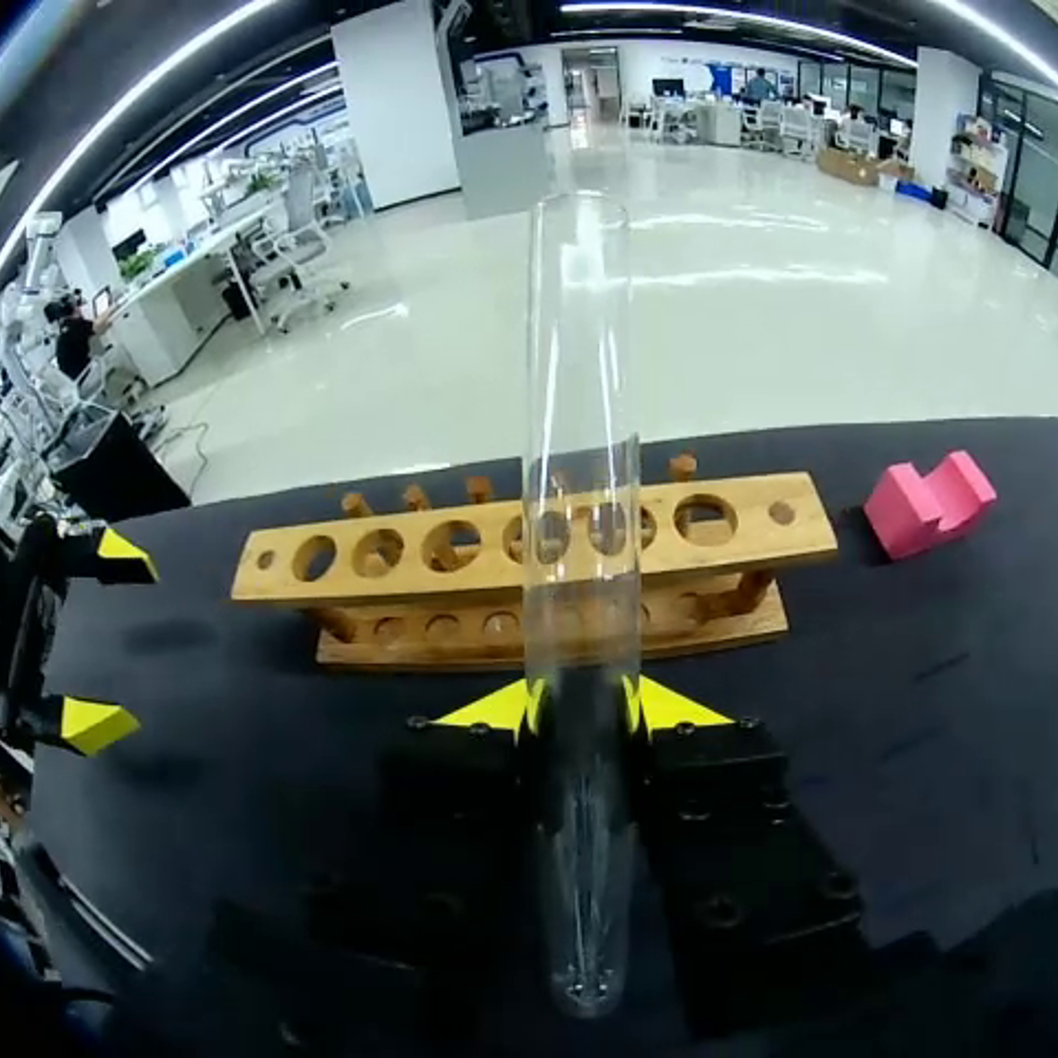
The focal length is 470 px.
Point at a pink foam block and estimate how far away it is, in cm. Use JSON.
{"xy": [918, 512], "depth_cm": 20.8}
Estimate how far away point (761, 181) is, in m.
3.526
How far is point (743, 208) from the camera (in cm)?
294.6
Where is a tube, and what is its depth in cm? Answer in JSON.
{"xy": [585, 446], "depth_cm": 9.5}
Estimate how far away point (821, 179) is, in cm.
378.0
